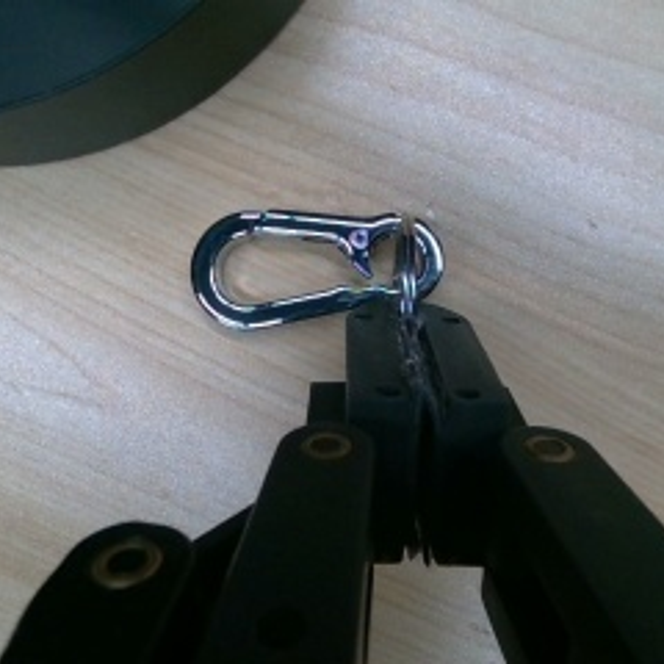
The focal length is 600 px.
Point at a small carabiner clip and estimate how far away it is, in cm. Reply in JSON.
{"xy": [352, 233], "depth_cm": 12.0}
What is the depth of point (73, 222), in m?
0.12
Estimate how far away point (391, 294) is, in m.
0.11
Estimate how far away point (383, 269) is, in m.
0.12
